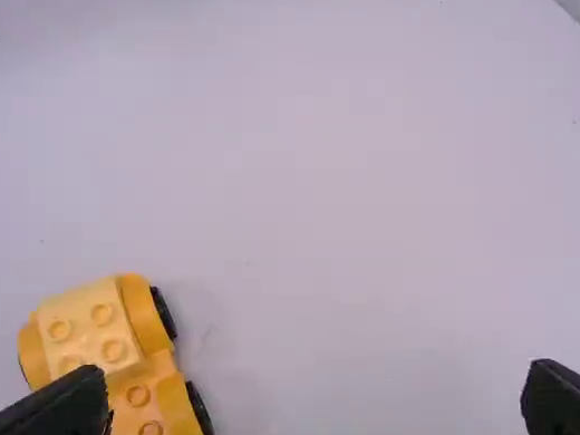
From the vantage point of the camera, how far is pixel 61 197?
250 mm

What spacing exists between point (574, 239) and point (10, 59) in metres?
0.379

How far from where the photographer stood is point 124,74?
0.297 meters

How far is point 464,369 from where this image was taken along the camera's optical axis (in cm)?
21.6

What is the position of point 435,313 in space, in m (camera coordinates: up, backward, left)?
(-0.052, -0.229, -0.078)

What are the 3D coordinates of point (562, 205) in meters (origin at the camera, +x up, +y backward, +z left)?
(0.008, -0.269, -0.174)

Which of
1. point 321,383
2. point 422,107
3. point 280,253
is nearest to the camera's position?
point 321,383

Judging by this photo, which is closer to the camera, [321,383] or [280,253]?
[321,383]

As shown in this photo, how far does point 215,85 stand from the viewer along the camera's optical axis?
0.298m

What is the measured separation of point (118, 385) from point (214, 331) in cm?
5.1

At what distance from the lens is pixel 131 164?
0.863 feet

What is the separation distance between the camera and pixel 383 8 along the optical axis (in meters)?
0.350

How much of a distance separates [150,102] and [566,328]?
11.12 inches

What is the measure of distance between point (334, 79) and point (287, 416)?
0.720 ft

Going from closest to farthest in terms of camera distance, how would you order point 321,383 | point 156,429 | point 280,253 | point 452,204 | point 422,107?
point 156,429
point 321,383
point 280,253
point 452,204
point 422,107

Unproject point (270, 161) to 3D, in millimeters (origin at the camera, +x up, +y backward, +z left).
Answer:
(34, -270, 12)

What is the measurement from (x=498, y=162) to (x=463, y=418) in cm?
16.4

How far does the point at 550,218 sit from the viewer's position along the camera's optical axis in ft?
0.866

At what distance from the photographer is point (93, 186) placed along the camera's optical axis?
10.02 inches

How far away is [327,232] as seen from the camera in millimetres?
249

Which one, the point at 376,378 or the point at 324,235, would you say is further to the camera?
the point at 324,235

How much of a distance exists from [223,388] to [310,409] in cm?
4.2

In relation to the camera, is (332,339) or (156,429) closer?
(156,429)
